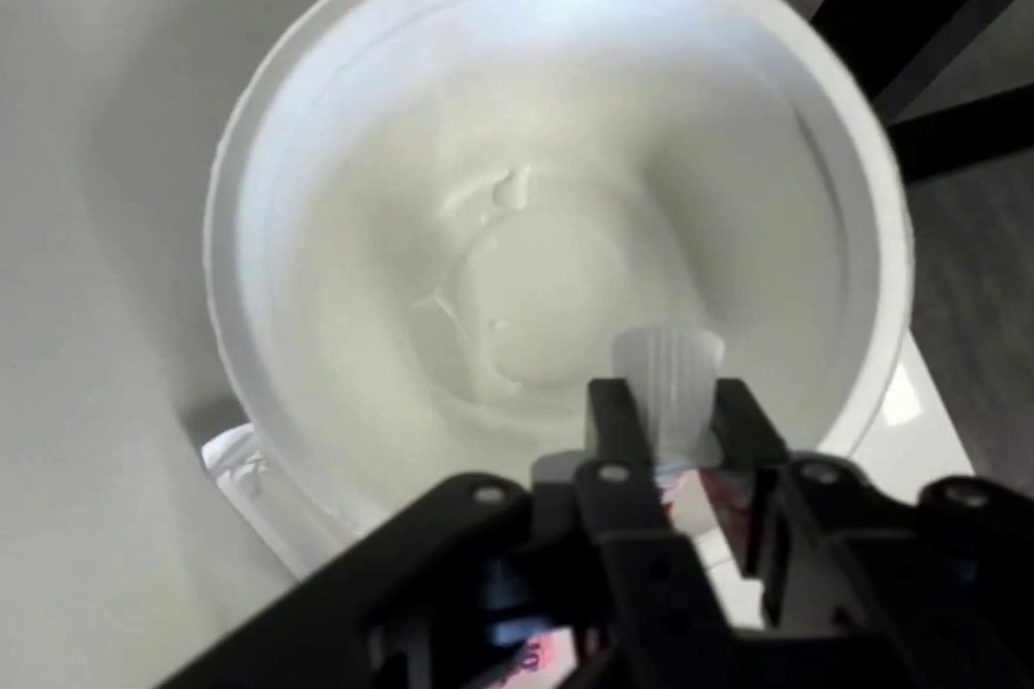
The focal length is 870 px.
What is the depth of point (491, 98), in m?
0.240
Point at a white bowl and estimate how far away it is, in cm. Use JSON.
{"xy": [334, 225], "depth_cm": 21.8}
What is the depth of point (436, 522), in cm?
11.3
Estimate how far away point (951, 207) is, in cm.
119.6
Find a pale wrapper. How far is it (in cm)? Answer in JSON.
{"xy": [282, 507], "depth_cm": 22.4}
